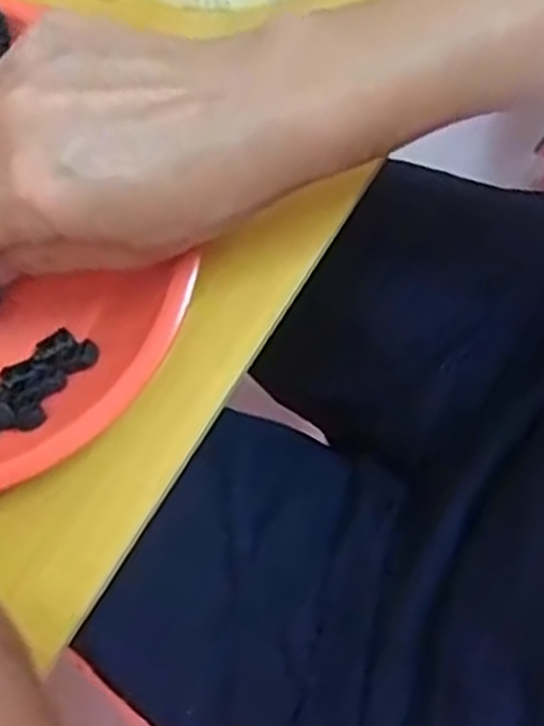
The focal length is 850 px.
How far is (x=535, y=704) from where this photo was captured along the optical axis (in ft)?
1.133

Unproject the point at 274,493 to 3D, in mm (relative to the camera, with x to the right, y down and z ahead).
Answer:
(2, 71, 466)

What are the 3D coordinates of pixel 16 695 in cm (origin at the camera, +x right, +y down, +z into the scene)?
(-6.2, 8.1, 21.3)

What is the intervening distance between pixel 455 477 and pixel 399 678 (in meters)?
0.100

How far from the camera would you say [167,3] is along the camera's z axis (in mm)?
361

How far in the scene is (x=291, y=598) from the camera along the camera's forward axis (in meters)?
0.436

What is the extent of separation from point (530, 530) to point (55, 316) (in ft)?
0.743

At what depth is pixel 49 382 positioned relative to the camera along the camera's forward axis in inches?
12.50

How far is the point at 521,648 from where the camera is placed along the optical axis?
36.5cm

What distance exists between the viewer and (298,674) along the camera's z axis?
420mm

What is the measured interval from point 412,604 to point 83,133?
0.908ft

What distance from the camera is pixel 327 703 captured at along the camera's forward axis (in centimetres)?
41.0

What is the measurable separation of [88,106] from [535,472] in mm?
257

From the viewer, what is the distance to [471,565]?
1.316ft

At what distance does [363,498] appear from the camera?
0.454 m

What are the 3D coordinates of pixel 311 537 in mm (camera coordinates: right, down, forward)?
(21, 92, 449)
